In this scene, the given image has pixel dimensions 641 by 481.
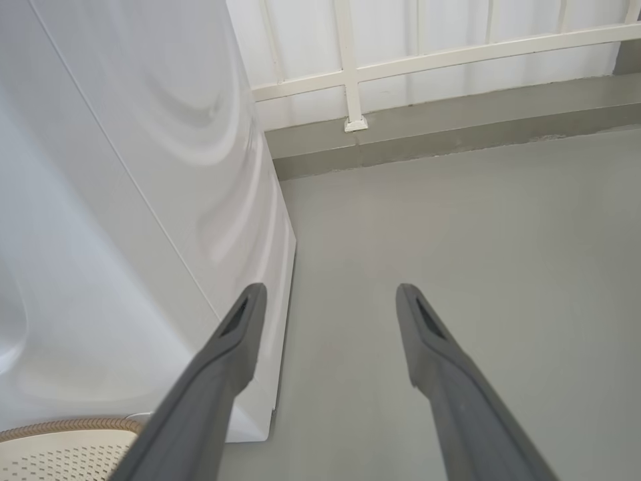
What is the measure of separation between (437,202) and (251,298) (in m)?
0.747

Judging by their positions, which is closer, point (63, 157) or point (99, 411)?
point (63, 157)

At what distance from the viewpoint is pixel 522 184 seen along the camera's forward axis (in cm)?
75.7

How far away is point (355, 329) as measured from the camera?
1.811 ft

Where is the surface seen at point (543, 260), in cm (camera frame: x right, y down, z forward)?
(40.0, 3.6, 57.9)

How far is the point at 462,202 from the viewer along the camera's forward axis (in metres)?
0.754

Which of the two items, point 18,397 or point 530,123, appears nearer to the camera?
point 18,397

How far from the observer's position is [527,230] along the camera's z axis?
0.643 metres

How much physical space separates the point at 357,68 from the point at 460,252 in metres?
0.618

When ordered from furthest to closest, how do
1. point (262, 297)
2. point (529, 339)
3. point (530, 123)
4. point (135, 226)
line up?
point (530, 123), point (529, 339), point (135, 226), point (262, 297)

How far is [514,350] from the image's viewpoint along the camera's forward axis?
1.539 feet

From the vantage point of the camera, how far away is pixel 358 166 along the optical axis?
3.221ft

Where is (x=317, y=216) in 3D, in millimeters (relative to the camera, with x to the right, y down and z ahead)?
(-6, -61, 834)

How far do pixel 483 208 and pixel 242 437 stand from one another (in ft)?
2.098

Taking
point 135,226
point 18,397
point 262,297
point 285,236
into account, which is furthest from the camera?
point 285,236

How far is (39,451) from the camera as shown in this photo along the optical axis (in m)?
0.381

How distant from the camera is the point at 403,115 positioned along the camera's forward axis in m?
1.046

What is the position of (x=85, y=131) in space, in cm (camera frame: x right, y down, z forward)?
(-14.1, -6.5, 19.3)

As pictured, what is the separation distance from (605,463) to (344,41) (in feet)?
3.232

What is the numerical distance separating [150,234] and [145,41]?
6.27 inches

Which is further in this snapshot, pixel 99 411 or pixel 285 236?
pixel 285 236

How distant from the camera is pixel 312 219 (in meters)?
0.825

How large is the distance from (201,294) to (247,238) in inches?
5.54
